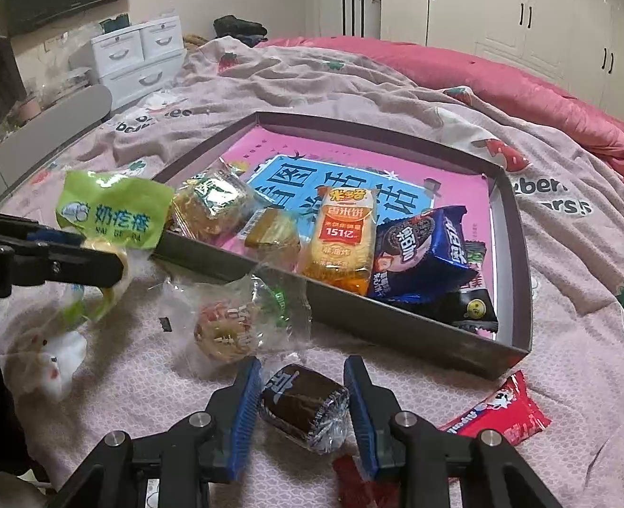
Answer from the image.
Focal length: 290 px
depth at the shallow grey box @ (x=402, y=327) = 13.7 centimetres
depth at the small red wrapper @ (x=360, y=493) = 9.1 centimetres
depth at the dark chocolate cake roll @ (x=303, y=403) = 9.1 centimetres
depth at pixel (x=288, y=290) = 14.4 centimetres
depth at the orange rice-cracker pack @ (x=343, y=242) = 17.3 centimetres
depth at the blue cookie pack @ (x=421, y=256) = 14.0 centimetres
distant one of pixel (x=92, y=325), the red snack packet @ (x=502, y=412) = Pixel (x=92, y=325)
